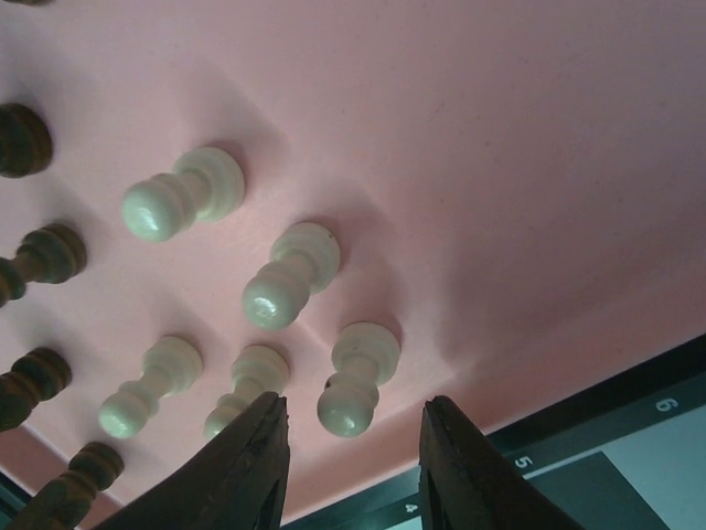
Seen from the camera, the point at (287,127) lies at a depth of 9.1 centimetres.
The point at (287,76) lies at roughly 8.7 centimetres from the camera.
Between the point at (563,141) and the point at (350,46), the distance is 4.4 centimetres.
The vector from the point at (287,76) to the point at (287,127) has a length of 1.0 centimetres.
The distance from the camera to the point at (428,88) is 8.2 centimetres.
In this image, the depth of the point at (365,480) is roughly 11.4 centimetres.
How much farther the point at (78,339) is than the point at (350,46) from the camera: 5.1 centimetres.
